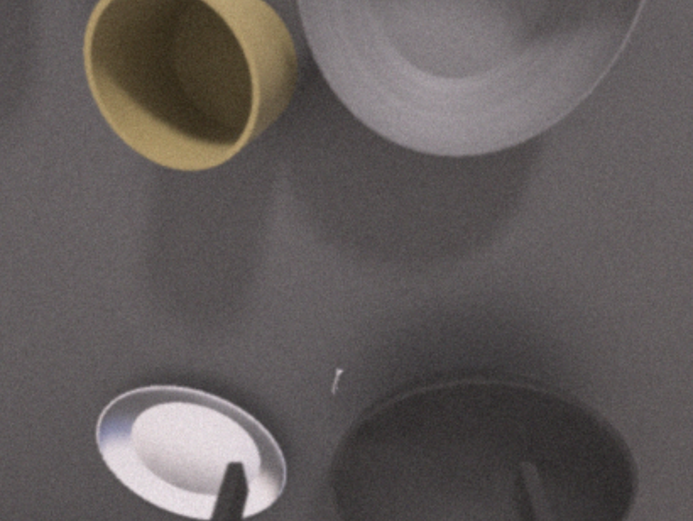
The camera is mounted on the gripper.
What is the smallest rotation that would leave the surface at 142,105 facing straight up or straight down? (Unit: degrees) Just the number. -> 89
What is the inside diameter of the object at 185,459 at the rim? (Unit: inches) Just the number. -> 5.6
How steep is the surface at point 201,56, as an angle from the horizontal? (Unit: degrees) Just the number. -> 0
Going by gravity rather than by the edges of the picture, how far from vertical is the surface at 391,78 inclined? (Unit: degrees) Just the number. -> 41
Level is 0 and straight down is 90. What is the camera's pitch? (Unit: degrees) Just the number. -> 63
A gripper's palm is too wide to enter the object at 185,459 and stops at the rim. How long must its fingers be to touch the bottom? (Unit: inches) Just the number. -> 0.3
